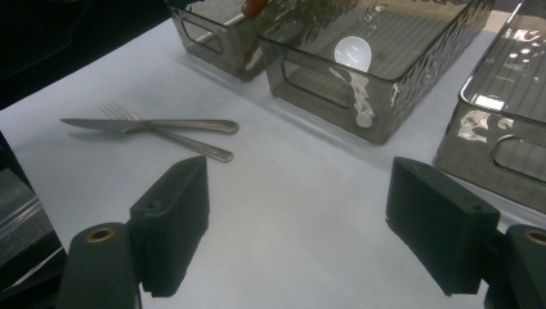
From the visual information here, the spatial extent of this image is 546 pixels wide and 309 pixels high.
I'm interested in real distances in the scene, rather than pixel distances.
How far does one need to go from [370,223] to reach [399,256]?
3.2 centimetres

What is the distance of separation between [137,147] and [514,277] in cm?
33.8

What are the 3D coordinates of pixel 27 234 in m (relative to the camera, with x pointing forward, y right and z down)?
(1.109, -0.977, 0.320)

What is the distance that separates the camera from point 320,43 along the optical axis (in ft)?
1.210

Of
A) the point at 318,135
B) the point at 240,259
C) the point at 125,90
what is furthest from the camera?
the point at 125,90

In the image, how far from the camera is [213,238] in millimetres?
237

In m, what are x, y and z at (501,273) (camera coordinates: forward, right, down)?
(0.060, 0.050, 0.026)

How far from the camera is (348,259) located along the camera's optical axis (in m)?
0.208

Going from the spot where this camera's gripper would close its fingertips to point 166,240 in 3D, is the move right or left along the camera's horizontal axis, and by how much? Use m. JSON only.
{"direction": "left", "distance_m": 0.033}

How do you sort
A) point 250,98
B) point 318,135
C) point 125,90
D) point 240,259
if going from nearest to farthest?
point 240,259 < point 318,135 < point 250,98 < point 125,90

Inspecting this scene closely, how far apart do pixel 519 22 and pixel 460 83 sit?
5.05 inches

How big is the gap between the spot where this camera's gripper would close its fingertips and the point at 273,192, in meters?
0.146

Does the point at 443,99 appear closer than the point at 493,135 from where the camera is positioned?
No

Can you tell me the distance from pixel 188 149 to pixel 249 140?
0.222ft

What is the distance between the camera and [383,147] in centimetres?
26.6

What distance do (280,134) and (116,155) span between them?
0.189 metres

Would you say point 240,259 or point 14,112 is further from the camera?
point 14,112

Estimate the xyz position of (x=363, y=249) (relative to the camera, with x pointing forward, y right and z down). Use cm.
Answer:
(21.1, 6.9, 7.1)

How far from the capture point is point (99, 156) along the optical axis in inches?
12.71

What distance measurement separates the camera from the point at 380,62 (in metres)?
0.344

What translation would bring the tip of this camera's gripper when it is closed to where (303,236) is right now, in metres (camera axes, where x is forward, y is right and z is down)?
(0.113, 0.016, 0.059)

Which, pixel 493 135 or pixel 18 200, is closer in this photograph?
pixel 493 135

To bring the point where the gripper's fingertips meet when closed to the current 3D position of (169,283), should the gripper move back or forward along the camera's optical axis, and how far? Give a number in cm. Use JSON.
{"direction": "back", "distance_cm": 4.4}

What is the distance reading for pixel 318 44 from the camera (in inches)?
14.48

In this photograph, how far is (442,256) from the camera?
7.2 cm

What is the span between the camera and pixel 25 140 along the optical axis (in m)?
0.363

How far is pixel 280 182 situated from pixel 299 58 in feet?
0.380
